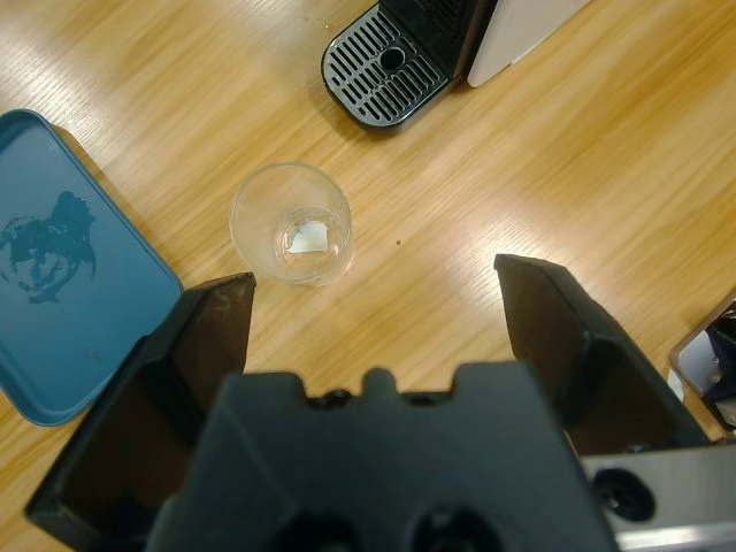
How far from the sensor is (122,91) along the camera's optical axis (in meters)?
0.282

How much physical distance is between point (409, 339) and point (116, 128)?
0.301 metres

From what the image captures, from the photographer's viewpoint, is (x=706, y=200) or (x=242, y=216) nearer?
(x=242, y=216)

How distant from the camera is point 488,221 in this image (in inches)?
11.01

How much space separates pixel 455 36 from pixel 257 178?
0.161 m

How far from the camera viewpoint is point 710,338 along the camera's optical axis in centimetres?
26.9

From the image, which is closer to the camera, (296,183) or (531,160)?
(296,183)

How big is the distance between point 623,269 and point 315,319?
0.836 ft

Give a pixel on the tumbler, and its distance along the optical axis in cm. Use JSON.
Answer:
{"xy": [290, 222], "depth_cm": 27.5}

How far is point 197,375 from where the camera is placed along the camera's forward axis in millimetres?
83

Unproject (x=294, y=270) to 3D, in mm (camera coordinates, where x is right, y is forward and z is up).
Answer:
(-66, 278, 22)

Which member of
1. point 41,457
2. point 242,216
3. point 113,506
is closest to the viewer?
point 113,506

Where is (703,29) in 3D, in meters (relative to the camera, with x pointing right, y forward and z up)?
(0.291, 0.283, 0.239)

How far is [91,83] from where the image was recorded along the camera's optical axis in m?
0.282

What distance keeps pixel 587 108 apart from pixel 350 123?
19.7 cm

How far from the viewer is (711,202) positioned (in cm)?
27.9

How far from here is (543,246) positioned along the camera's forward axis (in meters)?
0.279

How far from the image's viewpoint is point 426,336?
10.93 inches
